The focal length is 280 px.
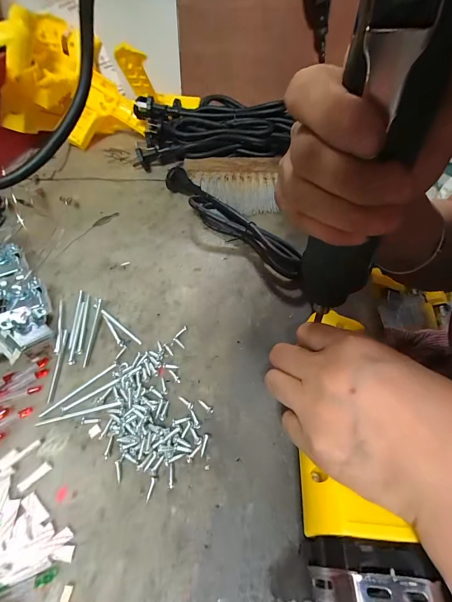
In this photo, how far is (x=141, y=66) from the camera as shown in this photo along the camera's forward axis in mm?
405

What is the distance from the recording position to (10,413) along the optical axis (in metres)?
0.216

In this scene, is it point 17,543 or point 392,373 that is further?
point 17,543

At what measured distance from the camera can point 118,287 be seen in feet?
0.959

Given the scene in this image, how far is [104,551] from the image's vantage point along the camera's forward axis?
175 mm

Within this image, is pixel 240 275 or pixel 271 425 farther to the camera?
pixel 240 275

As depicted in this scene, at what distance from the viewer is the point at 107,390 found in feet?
0.745

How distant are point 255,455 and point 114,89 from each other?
22.01 inches

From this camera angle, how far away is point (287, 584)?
167 millimetres

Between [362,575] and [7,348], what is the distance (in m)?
0.259

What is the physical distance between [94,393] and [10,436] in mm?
59

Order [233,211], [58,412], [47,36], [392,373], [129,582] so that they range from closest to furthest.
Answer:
[392,373], [129,582], [58,412], [233,211], [47,36]

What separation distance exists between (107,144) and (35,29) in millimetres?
165

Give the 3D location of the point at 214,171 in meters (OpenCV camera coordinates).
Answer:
(-0.017, -0.186, 0.388)

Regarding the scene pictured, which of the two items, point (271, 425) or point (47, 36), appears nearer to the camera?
point (271, 425)

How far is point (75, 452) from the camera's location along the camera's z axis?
205 mm

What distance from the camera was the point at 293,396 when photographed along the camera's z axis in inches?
6.56

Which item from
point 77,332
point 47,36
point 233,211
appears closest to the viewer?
point 77,332

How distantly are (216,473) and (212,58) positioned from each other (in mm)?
575

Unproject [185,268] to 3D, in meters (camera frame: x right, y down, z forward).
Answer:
(-0.044, -0.037, 0.305)

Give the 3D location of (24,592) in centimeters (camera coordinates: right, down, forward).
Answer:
(-10.7, 15.5, 16.3)

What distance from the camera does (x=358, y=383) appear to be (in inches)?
5.67

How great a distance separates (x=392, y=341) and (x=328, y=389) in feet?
0.975
